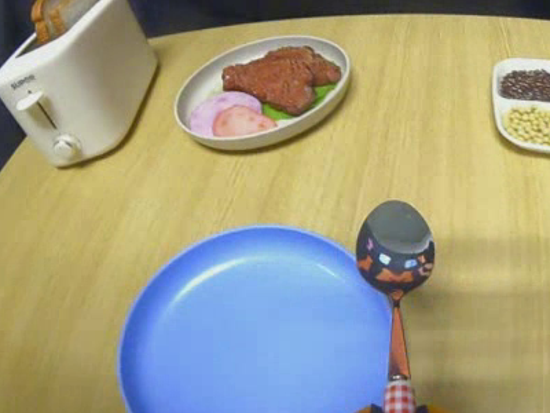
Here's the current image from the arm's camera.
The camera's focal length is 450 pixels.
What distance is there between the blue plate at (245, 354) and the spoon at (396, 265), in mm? The spoon at (396, 265) lies at a distance from the blue plate at (245, 354) of about 173 mm.
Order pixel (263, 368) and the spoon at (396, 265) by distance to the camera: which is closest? For pixel (263, 368) versus the spoon at (396, 265), closer to the camera is the spoon at (396, 265).
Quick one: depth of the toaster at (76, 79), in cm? From the viewpoint of this photo, the toaster at (76, 79) is 44.1 cm away.
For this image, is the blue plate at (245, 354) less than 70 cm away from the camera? Yes.
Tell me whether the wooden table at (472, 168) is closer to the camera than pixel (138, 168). Yes.
